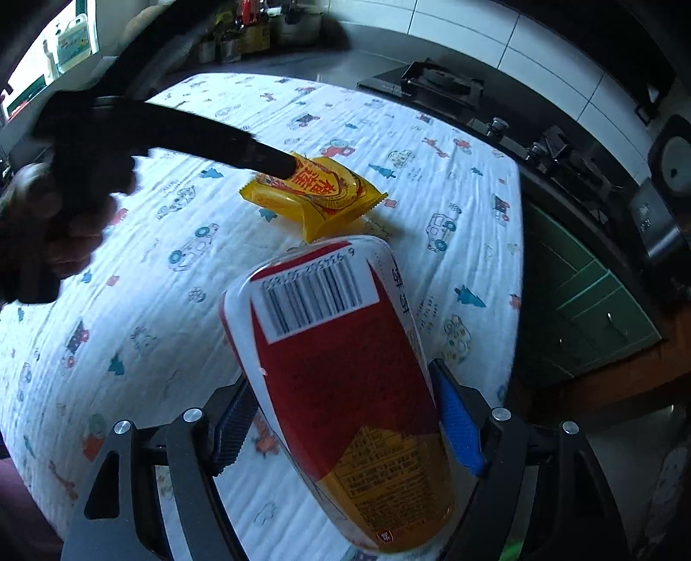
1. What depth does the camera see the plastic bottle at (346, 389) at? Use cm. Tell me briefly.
It's roughly 8.2cm from the lens.
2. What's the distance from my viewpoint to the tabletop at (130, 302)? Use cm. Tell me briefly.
Estimated at 16.7cm.
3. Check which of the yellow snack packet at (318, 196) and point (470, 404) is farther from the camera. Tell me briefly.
That's the yellow snack packet at (318, 196).
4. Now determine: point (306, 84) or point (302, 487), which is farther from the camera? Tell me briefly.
Point (306, 84) is further.
